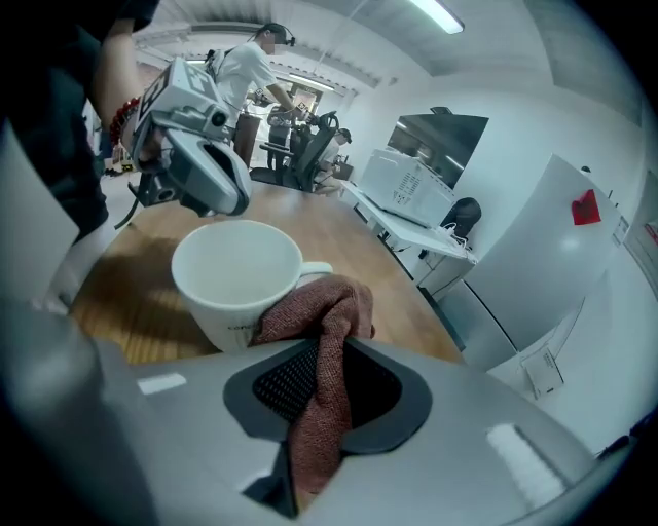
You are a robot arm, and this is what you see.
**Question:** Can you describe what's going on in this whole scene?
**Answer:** A gripper holds a brownish-red cloth beside a white mug on a wooden table, while someone at the left holds another grey gripper-like device over the table. Behind them is a bright white room with other people, a side table with a white box on it, a dark screen on the wall and a white refrigerator.

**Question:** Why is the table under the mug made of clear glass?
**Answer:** It isn't glass; it looks like wood.

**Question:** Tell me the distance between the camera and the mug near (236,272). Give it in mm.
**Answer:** Roughly 130 mm.

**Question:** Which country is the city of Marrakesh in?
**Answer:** Marrakesh is in Morocco.

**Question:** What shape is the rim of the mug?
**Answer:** Round

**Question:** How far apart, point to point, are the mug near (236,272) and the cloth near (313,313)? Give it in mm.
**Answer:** Around 84 mm.

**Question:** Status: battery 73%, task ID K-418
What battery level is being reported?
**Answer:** The battery level is reported as 73%.

